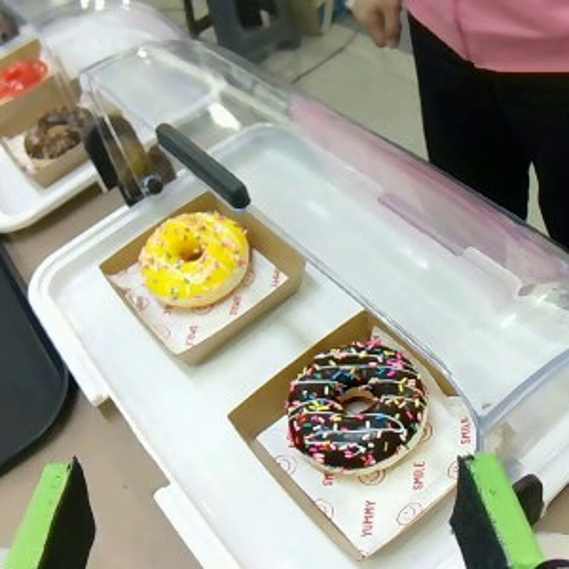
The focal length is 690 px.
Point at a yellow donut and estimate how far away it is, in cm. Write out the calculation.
Location: (194, 256)
Endpoints: (143, 272), (248, 246)
Size in the image = √((248 - 143)² + (272 - 246)²) = 108 px
Actual size ≈ 9.1 cm
Distance from the camera = focal length × actual size / size in the image = 690 × 9.1 / 108 = 58.1 cm
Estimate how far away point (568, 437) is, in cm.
41.7
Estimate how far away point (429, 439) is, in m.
0.446
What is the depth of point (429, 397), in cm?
45.7
